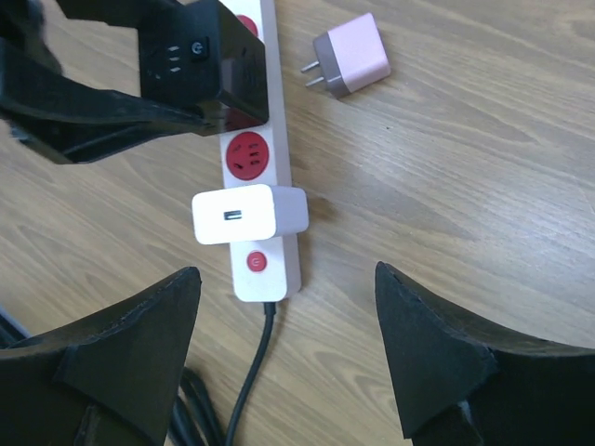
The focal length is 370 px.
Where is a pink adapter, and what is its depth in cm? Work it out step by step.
Pixel: (351, 60)
Edge pixels: (330, 30), (357, 89)
Span in the image = √((357 - 330)² + (89 - 30)²) = 65 px
True span ≈ 4.4 cm
Depth = focal length · true span / span in the image = 370 · 4.4 / 65 = 25.0 cm
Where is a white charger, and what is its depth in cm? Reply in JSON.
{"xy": [255, 213], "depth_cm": 20.9}
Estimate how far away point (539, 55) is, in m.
0.232
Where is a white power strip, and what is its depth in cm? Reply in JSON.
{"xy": [265, 265], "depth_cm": 27.3}
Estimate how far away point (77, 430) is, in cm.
7.0
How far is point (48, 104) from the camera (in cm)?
14.6
